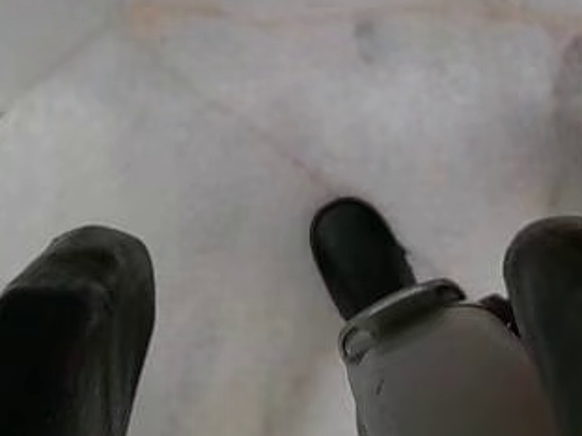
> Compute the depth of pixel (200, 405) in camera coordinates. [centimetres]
I'd estimate 66.7 cm.
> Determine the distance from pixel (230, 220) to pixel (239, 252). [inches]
approx 1.1 in
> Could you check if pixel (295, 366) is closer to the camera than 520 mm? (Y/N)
N
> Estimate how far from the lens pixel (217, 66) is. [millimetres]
The depth is 632 mm.
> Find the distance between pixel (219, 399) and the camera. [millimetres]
666 mm.
